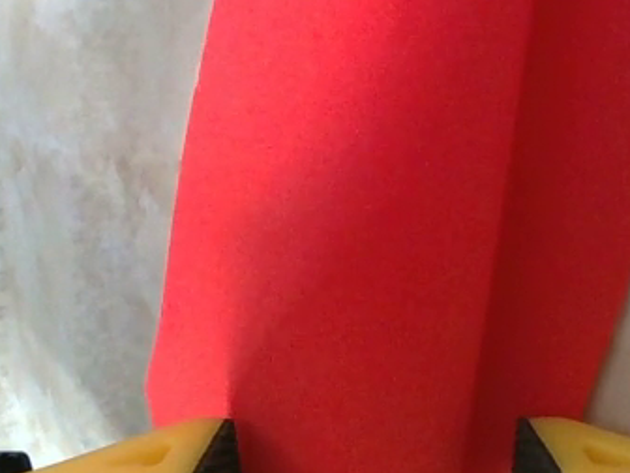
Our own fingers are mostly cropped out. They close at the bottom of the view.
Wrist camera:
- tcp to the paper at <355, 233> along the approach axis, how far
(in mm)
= 13
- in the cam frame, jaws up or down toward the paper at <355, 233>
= up
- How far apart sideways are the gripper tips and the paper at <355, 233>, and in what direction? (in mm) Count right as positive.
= -3
